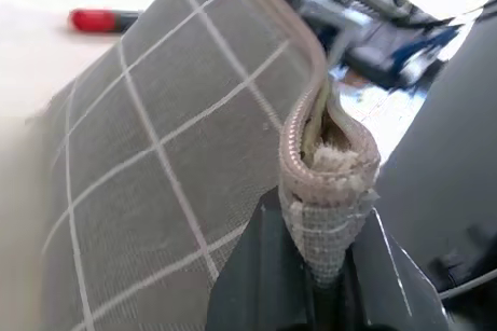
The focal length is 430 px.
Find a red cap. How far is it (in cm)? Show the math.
Location: (99, 22)
Endpoints: (69, 20), (114, 20)
Size in the image = 114 - 69 = 45 px
True size ≈ 4.0 cm
Depth = focal length · true size / size in the image = 430 · 4.0 / 45 = 38.2 cm
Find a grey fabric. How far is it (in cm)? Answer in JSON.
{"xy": [162, 146], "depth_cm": 15.8}
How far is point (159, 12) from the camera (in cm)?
20.7
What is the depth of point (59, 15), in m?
0.413
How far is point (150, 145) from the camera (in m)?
0.162
